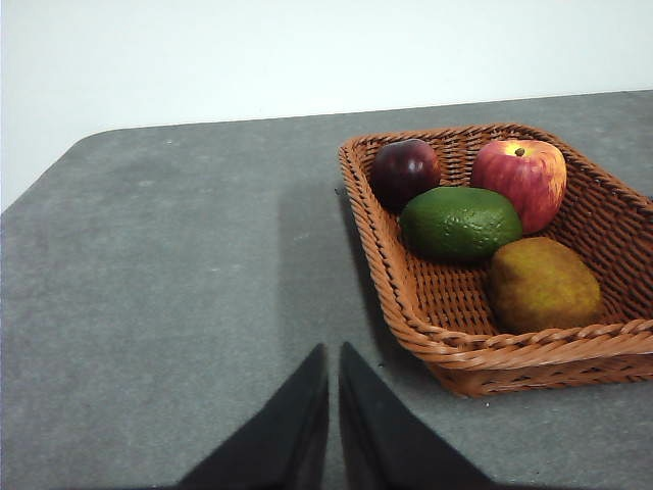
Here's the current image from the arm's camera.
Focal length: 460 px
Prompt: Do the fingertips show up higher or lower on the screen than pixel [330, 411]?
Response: Higher.

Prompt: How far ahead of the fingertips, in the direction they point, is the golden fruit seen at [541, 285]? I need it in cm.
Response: 12.5 centimeters.

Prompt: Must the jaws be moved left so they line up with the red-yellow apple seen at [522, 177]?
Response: No.

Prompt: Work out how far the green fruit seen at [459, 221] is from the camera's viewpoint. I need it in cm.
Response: 31.2 centimeters.

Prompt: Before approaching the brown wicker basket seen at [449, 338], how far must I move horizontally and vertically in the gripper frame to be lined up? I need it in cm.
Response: 5.1 centimeters right / 4.1 centimeters down.

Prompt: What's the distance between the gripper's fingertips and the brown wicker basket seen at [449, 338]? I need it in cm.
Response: 10.0 centimeters.

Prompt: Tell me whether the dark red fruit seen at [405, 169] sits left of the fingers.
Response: No.

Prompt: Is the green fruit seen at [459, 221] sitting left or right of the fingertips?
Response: Right.

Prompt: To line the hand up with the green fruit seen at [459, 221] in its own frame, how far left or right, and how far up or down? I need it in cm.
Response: 8.3 centimeters right / 2.3 centimeters down.

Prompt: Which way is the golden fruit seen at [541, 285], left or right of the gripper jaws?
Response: Right.

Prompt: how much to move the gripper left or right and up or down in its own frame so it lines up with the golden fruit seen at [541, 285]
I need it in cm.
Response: 11.2 centimeters right / 3.8 centimeters down.

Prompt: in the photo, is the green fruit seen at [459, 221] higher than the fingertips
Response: Yes.

